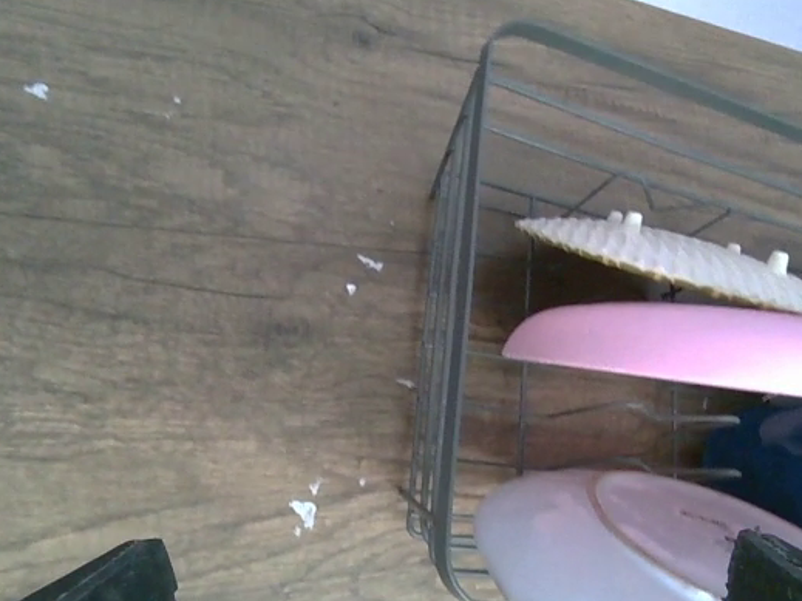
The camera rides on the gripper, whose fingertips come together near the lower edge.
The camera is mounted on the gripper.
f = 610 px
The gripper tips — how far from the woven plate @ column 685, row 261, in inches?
roughly 8.4 inches
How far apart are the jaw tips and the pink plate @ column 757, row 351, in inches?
roughly 6.0 inches
